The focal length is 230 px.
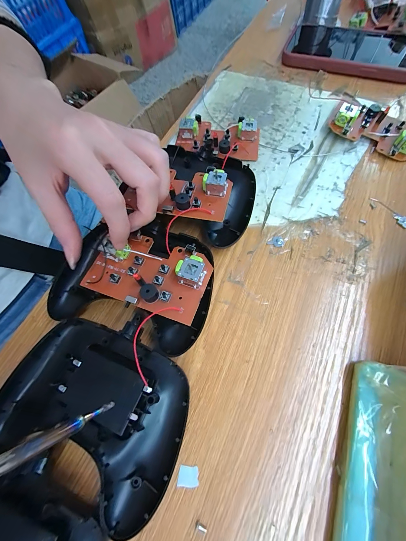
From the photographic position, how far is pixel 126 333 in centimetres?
17.5

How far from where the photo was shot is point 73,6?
115.2cm

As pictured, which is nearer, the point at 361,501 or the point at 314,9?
the point at 361,501

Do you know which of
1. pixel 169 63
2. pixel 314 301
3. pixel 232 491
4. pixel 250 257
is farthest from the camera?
pixel 169 63

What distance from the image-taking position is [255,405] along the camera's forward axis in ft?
0.520

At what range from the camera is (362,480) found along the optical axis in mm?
126

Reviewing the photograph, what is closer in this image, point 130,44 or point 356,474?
point 356,474

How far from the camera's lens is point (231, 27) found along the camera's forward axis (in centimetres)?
162.4

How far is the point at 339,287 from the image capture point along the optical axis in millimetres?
180

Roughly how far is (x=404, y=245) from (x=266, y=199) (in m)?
0.124

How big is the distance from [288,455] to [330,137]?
28.7 centimetres

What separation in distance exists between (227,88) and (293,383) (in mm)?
339

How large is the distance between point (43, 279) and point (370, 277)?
0.353m

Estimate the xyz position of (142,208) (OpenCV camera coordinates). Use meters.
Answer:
(-0.041, -0.043, 0.162)

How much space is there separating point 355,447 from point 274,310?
0.092 meters

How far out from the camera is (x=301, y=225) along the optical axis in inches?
8.02

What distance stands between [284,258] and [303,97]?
0.709 feet

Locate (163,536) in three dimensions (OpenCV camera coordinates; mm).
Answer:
(-22, 153, 140)

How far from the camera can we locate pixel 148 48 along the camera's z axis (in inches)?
52.63

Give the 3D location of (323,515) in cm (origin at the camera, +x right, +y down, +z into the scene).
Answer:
(7.0, 14.1, 13.4)

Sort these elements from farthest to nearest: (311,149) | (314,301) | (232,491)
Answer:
(311,149), (314,301), (232,491)

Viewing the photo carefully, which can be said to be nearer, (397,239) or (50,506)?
(50,506)

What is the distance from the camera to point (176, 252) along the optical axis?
188 mm
